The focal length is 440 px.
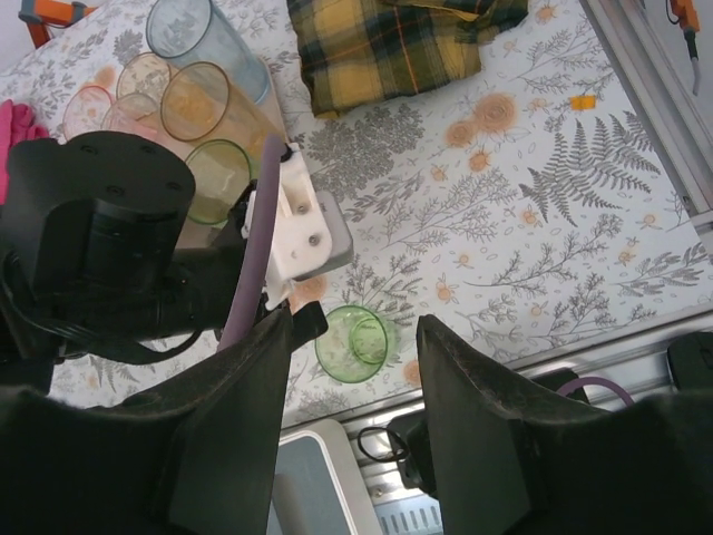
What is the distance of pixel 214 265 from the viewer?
0.911ft

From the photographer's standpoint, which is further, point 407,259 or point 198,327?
point 407,259

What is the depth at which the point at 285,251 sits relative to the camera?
240mm

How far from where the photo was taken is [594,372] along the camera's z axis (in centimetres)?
41.6

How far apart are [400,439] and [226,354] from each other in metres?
0.401

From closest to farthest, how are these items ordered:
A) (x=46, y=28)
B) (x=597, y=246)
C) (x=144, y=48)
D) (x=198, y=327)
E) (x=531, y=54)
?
(x=198, y=327) < (x=597, y=246) < (x=531, y=54) < (x=144, y=48) < (x=46, y=28)

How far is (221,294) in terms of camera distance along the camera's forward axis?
276 millimetres

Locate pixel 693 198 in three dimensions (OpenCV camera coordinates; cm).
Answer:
(32.4, -6.5, 41.9)

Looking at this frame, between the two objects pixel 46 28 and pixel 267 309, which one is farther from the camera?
pixel 46 28

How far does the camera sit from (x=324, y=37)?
0.516 meters

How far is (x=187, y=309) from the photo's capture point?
26.2 cm

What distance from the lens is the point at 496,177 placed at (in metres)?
0.467

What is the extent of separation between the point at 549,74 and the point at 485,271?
0.725 ft

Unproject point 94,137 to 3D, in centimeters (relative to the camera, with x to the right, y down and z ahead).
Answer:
(-12.3, -6.0, 20.2)

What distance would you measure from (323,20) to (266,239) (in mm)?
440

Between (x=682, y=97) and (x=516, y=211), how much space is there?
0.196 meters

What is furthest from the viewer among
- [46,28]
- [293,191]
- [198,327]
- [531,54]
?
[46,28]

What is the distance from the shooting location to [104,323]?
22.8cm

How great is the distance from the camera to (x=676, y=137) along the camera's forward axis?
0.426 metres

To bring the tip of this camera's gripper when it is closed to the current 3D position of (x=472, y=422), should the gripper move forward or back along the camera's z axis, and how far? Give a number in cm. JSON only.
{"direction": "back", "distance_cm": 7.3}

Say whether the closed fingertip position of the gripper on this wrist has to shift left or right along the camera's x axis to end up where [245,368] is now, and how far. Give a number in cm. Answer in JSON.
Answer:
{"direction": "left", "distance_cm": 2.2}

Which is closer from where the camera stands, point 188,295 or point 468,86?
point 188,295

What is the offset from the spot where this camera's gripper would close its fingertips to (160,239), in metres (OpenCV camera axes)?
(-0.091, -0.032, 0.055)

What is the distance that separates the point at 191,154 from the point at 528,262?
35.2cm

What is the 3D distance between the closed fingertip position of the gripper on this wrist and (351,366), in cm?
35.4

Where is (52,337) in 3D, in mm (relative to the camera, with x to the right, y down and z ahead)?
(-147, 34, 209)

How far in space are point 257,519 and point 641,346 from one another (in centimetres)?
42.0
